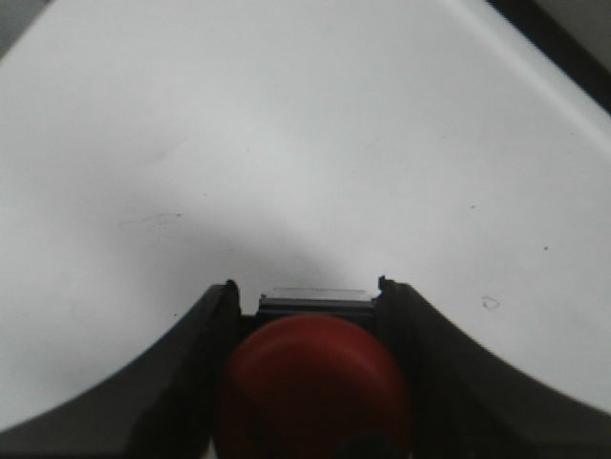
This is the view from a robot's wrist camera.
Which is closest to the camera between the spot at pixel (x=215, y=301) and the spot at pixel (x=306, y=112)?
Answer: spot at pixel (x=215, y=301)
Estimate the true distance between the spot at pixel (x=204, y=69) and the spot at pixel (x=252, y=34). Answer in metres. Round it.
Answer: 0.03
Need to know the nearer one: the spot at pixel (x=204, y=69) or the spot at pixel (x=467, y=364).
Answer: spot at pixel (x=467, y=364)
